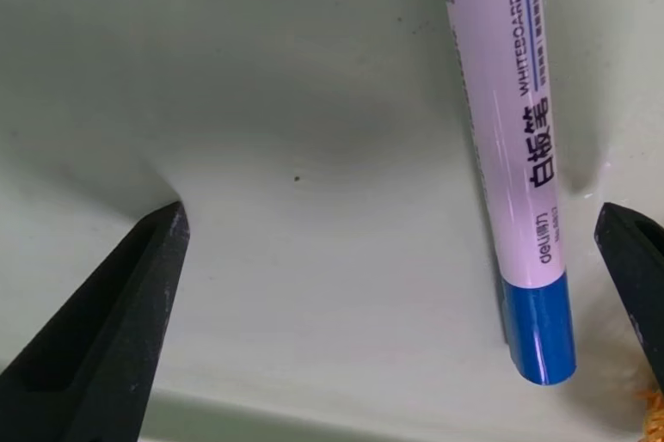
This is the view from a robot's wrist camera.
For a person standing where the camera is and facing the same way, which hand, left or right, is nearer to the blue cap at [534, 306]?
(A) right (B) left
A
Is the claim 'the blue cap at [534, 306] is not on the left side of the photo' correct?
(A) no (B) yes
B
